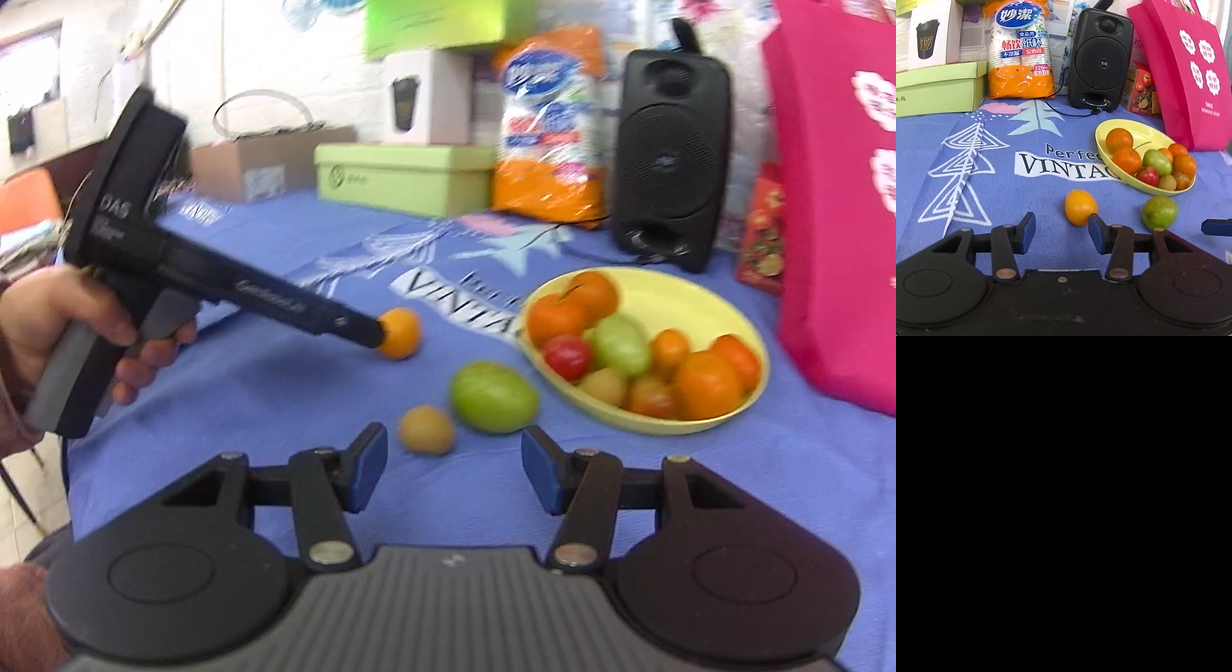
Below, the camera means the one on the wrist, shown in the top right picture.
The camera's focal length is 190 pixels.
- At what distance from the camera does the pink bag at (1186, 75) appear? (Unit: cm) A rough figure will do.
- 32cm.
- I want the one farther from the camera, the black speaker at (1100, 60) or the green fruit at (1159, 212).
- The black speaker.
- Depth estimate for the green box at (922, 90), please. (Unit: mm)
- 264mm.
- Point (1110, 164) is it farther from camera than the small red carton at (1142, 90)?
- No.
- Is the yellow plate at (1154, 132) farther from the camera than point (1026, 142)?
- Yes.
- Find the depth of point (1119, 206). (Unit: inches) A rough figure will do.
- 8in.
